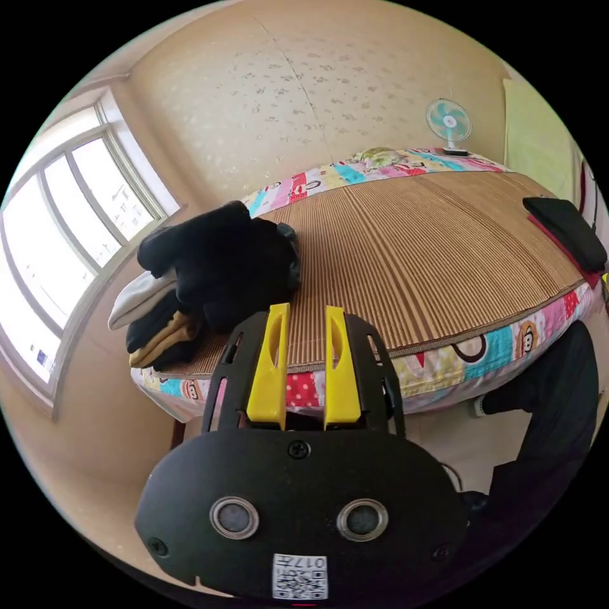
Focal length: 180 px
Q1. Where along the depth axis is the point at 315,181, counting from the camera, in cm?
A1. 94.5 centimeters

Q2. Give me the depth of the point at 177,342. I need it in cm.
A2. 33.6 centimeters

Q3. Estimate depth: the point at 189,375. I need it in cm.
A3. 34.1 centimeters

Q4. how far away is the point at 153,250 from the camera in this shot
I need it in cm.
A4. 23.8 centimeters

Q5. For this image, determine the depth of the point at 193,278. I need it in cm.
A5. 27.3 centimeters

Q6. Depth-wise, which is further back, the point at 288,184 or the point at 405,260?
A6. the point at 288,184

